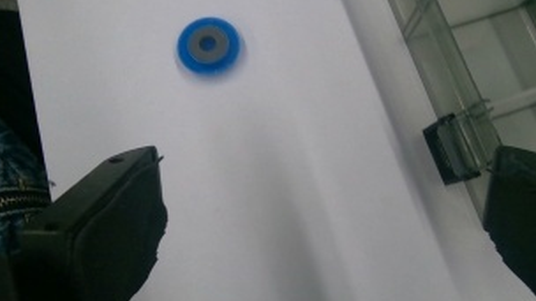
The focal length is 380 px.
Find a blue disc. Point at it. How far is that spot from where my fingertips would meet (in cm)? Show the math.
Where the fingertips would meet: pixel (318, 161), depth ~ 11.2 cm
Blue disc: pixel (210, 37), depth ~ 17.9 cm
Ahead = object depth - fingertip depth = 17.9 - 11.2 = 6.7 cm
Right of the fingertips ~ -4.5 cm
Down from the fingertips ~ -5.4 cm
Total distance = sqrt(ahead**2 + right**2 + down**2) = sqrt(6.7**2 + (-4.5)**2 + (-5.4)**2) = 9.7 cm
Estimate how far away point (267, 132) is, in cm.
17.6
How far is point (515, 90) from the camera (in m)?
0.180
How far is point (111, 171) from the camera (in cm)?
7.8
